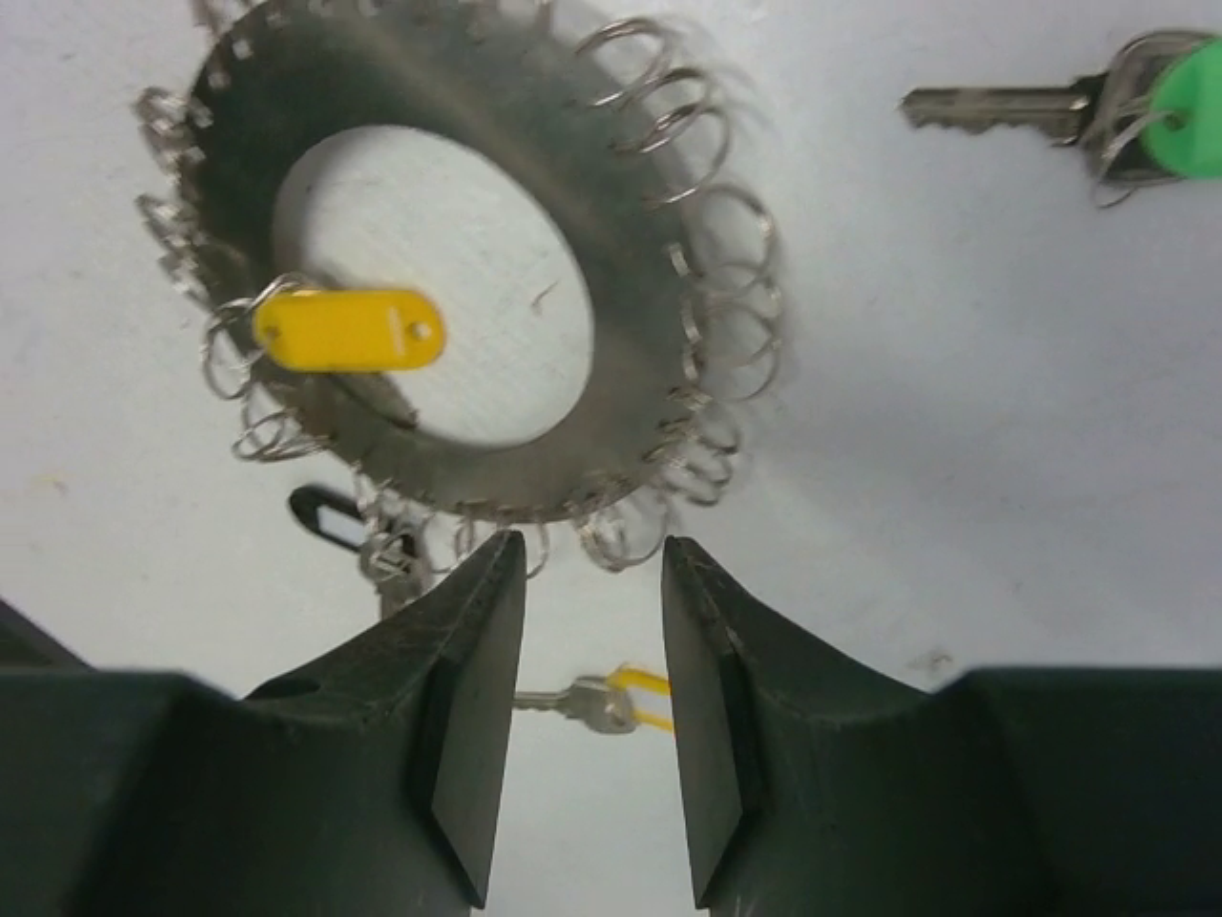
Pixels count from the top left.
Prompt: A list sorted from nearest to farthest from the camera puts the yellow-tagged key @ (312, 329) before the green key @ (1186, 142). Is that order correct or wrong?
Response: wrong

Prompt: Which half of the frame is the better place to drop a tool that must not touch the green key @ (1186, 142), right or left?
Response: left

Prompt: In a depth image where larger numbers mean farther from the camera, which would have the smaller value, the green key @ (1186, 142) or the yellow-tagged key @ (312, 329)?
Response: the green key

Prompt: Suppose a pointer is wrongly resting on the green key @ (1186, 142) instead of the yellow-tagged key @ (312, 329). To fix it, should it slide right or left in the picture?
Response: left

Prompt: Which has less clearance from the photo's bottom edge, the green key @ (1186, 142) or the yellow-tagged key @ (312, 329)?
Response: the yellow-tagged key

